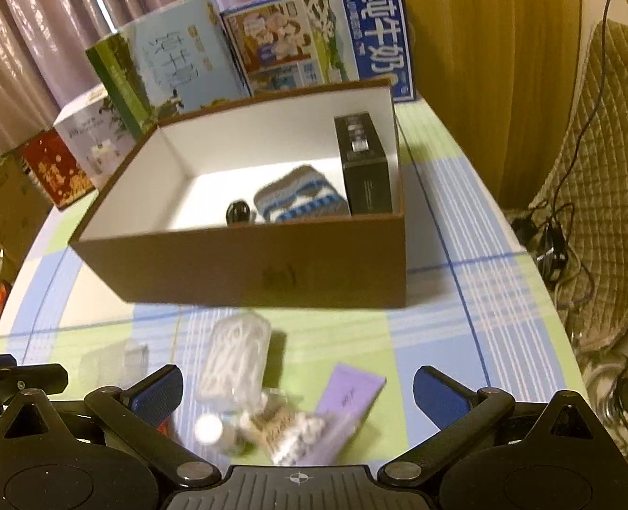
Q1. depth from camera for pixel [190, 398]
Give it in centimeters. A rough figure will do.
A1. 30

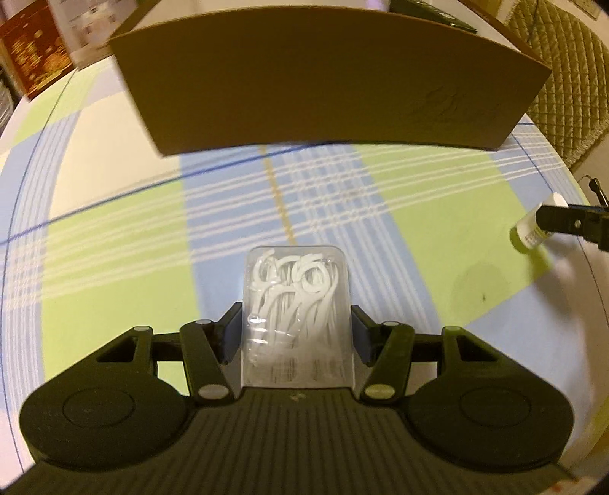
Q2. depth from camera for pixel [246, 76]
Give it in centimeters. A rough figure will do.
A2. 16

